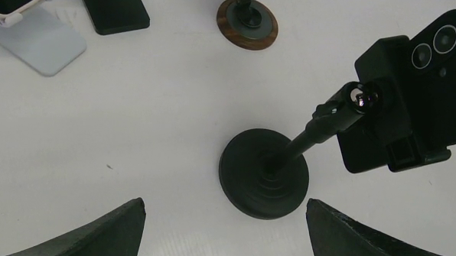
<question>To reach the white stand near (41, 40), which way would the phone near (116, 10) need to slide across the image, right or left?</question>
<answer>Left</answer>
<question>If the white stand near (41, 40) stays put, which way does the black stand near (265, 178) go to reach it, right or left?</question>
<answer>Left</answer>
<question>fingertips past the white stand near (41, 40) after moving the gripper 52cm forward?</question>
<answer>Yes</answer>
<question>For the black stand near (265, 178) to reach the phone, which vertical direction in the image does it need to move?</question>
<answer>Up</answer>
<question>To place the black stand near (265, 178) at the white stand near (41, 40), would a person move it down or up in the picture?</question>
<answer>Up</answer>
